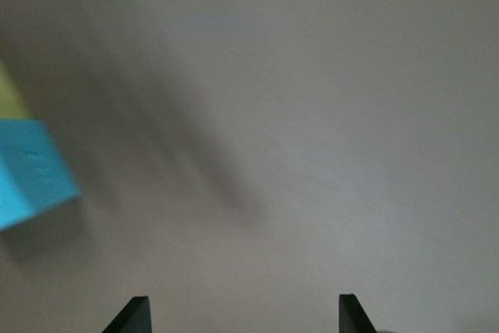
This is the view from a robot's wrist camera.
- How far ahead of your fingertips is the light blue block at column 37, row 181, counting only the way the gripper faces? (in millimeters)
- Along the gripper's pointing direction, the light blue block at column 37, row 181 lies ahead of the fingertips by 41 millimeters.
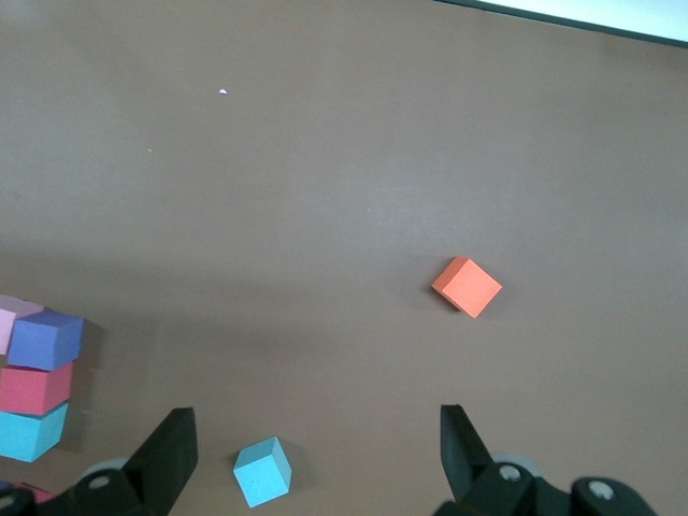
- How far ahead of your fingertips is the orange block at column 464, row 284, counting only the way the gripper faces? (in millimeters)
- Along the gripper's pointing direction, the orange block at column 464, row 284 lies ahead of the fingertips by 402 millimeters.
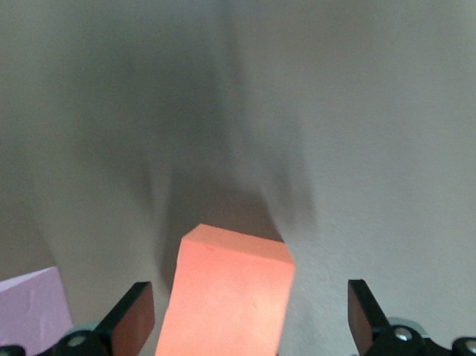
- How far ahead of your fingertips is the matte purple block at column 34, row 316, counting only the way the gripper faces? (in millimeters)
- Along the gripper's pointing direction, the matte purple block at column 34, row 316 lies ahead of the fingertips by 22 millimeters.
